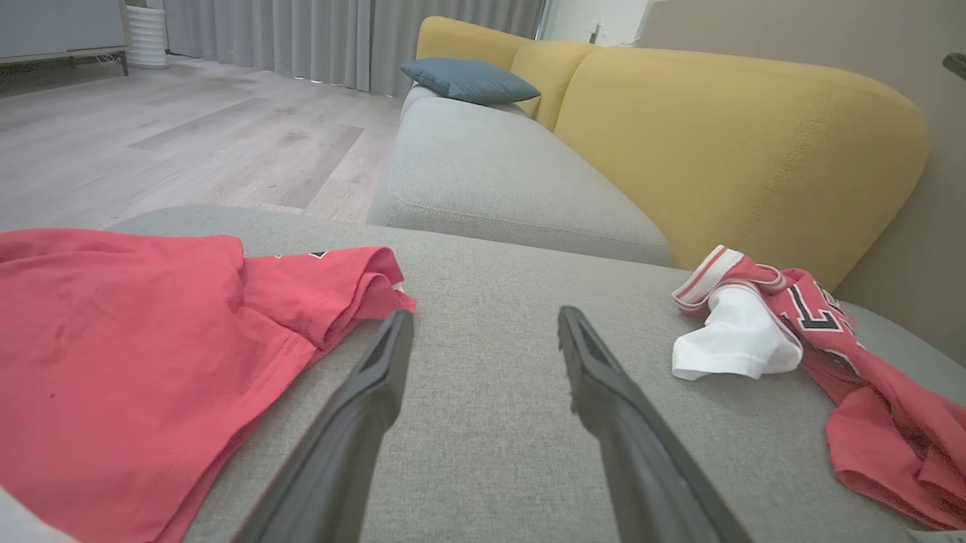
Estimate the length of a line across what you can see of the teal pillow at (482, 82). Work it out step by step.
Real size ≈ 65.8 cm
Edge pixels: (400, 65), (539, 95)
Size in the image = √((539 - 400)² + (95 - 65)²) = 142 px
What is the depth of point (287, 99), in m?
2.382
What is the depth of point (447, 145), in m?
0.802
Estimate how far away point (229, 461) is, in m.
0.171
